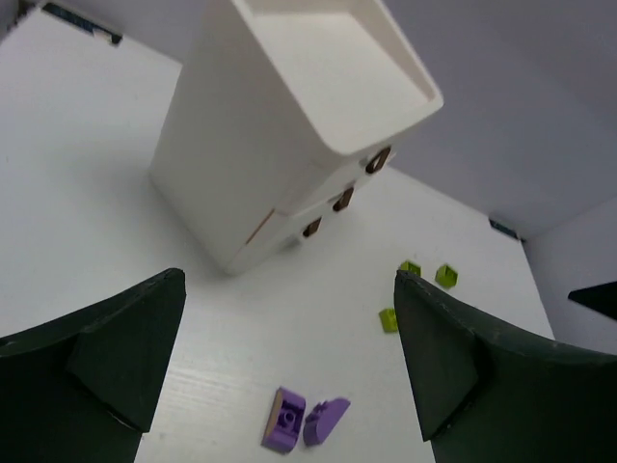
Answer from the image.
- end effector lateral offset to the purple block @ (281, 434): Left: 1.6 centimeters
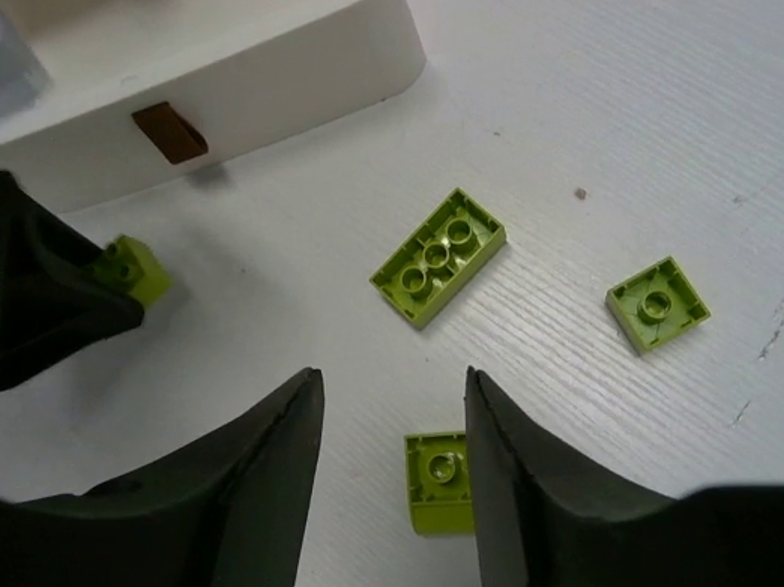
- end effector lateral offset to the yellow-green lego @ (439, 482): Right: 1.6 centimeters
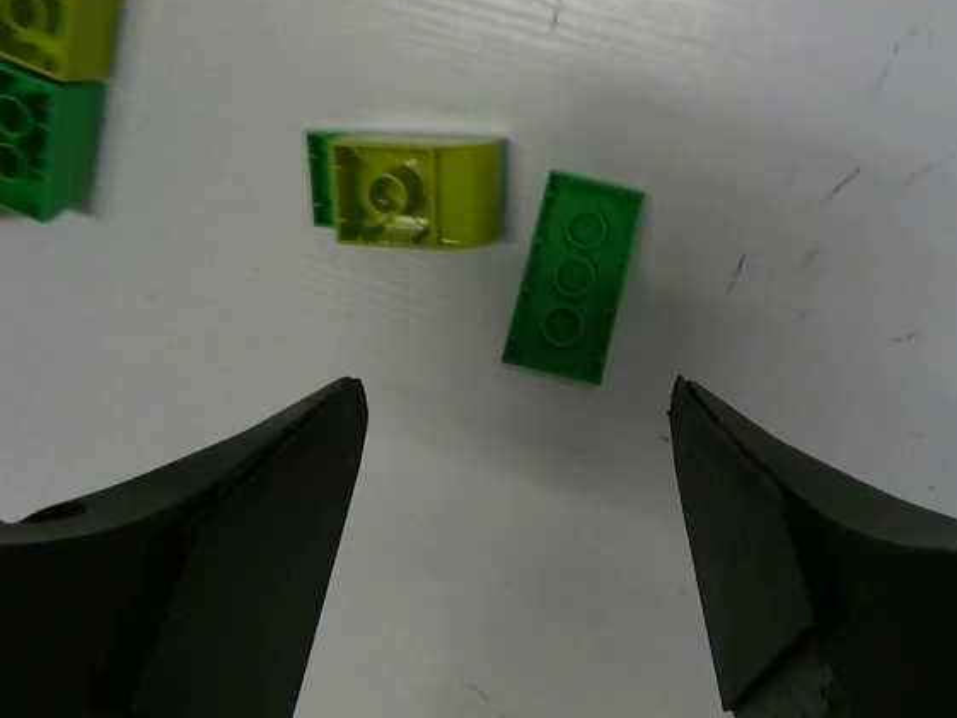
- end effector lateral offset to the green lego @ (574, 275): Right: 1.5 centimeters
